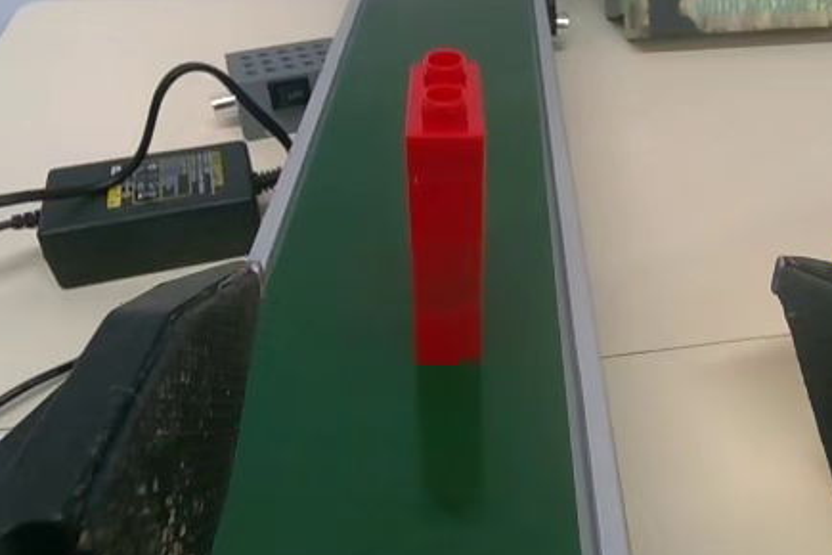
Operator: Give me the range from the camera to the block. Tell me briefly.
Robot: The camera is separated from the block by 15.2cm.
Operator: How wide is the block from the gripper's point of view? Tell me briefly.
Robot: From the image, the width of the block is estimated at 1.6cm.
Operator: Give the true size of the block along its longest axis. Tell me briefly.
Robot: The overall length of the block works out to 7.6cm.
